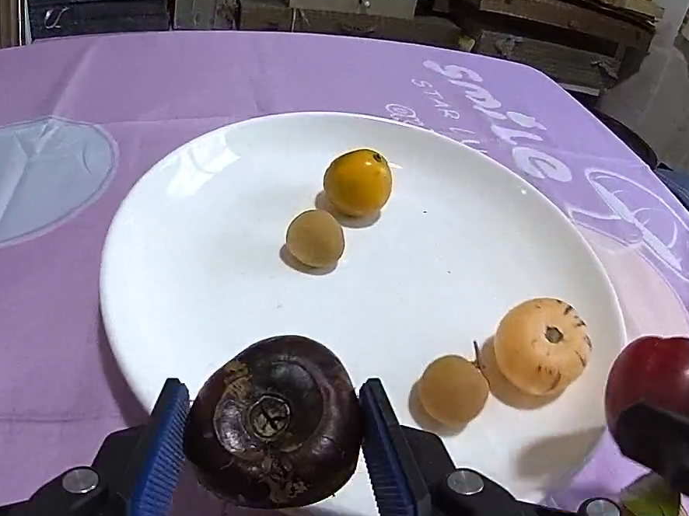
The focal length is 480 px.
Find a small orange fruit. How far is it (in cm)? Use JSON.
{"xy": [356, 180], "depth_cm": 25.0}
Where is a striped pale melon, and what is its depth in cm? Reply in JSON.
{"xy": [543, 346], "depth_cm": 17.8}
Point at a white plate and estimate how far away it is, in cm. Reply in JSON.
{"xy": [194, 275], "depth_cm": 22.8}
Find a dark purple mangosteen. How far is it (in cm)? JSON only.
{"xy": [276, 420], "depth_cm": 10.8}
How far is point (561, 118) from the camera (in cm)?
46.4
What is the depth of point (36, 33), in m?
1.054
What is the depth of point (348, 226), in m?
0.268
